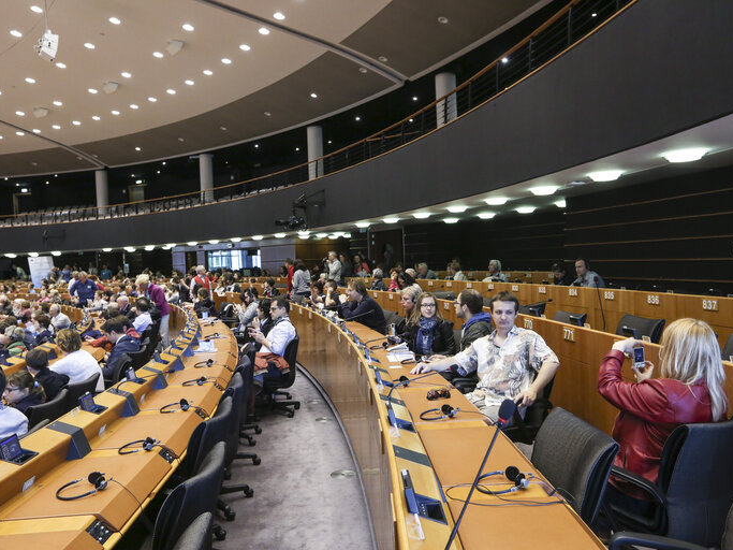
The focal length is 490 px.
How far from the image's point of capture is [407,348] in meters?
4.31

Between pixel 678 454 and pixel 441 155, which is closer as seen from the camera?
pixel 678 454

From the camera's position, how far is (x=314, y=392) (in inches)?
246

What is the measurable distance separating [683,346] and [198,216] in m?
18.2

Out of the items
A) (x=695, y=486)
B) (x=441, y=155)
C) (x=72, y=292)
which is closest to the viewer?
(x=695, y=486)

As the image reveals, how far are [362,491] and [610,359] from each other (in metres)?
1.93

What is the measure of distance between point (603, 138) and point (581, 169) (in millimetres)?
864

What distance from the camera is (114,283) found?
17.5 m

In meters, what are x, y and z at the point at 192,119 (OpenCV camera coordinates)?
(-6.05, -5.39, 17.03)

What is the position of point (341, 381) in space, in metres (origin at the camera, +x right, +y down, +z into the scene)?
(-0.24, 1.03, 4.74)

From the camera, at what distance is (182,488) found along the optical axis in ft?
5.63

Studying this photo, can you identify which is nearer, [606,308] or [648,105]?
[648,105]

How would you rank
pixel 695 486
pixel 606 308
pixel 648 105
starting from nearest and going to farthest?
1. pixel 695 486
2. pixel 648 105
3. pixel 606 308

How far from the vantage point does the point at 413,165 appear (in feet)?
30.6

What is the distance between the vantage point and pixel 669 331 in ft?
7.38

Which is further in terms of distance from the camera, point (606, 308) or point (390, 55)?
point (390, 55)

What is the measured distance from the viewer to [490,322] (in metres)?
4.30

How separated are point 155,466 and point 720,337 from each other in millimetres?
5181

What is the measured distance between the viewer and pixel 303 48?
11648 millimetres

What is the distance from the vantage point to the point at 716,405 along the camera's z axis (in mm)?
2123

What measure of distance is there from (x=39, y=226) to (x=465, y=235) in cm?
1904

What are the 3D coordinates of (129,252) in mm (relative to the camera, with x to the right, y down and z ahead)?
(-11959, -1111, 24615)

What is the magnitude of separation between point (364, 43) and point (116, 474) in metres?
10.7
